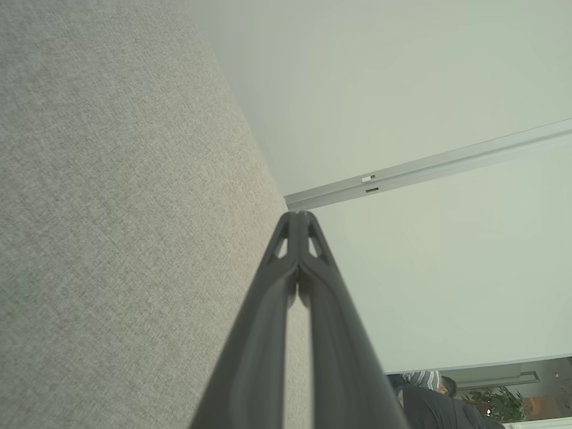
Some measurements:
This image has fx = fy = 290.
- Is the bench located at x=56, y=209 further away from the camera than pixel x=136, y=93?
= No.
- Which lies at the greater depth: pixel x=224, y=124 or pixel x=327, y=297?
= pixel x=224, y=124
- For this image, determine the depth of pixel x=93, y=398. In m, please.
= 0.14
